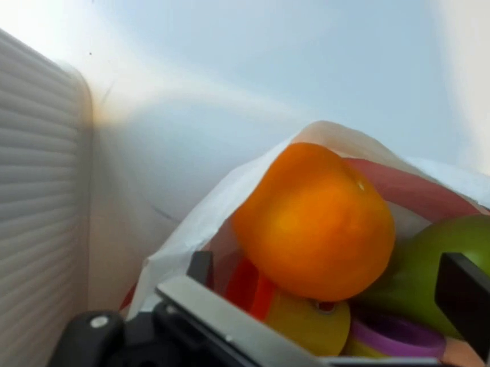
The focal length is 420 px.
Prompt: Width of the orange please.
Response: 2.6 inches

